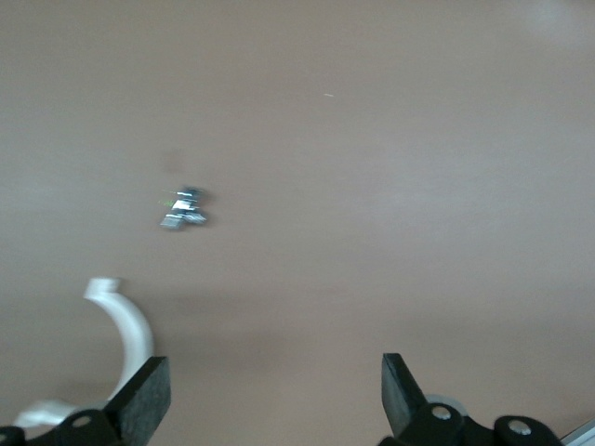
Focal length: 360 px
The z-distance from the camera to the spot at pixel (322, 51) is 46.6 cm.
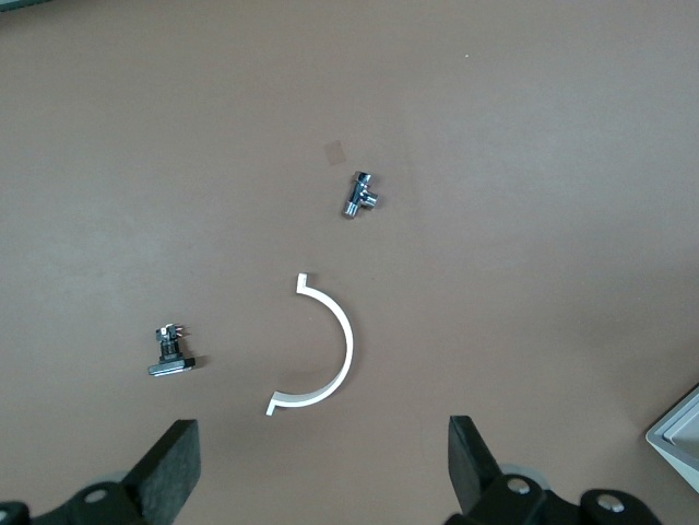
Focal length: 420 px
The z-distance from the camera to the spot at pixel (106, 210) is 58.1 cm.
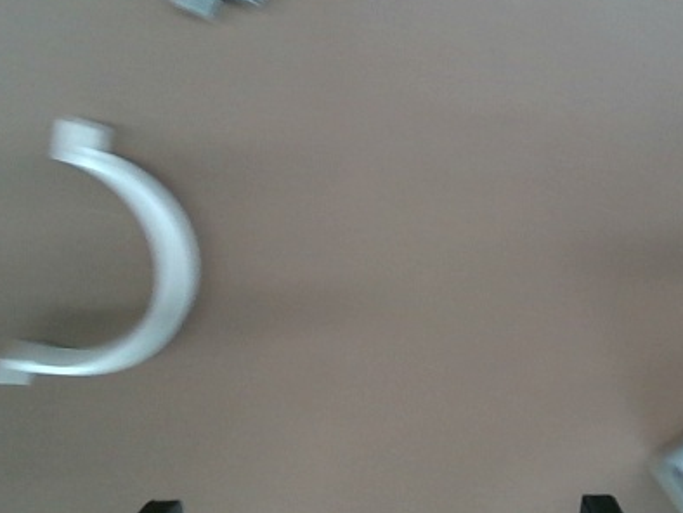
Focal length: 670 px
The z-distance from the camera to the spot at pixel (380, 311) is 50.5 cm.
